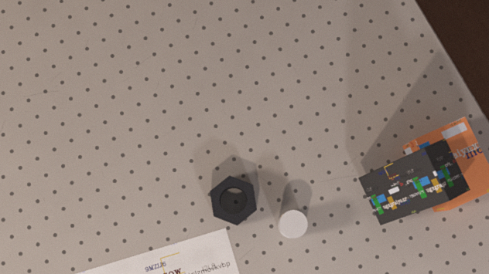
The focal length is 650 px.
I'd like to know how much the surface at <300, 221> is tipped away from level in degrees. about 0°
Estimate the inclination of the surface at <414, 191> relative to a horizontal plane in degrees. about 57°
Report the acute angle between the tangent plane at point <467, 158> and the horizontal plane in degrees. about 0°
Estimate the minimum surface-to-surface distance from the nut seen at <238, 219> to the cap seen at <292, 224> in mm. about 22 mm
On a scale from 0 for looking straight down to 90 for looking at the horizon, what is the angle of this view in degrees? about 9°
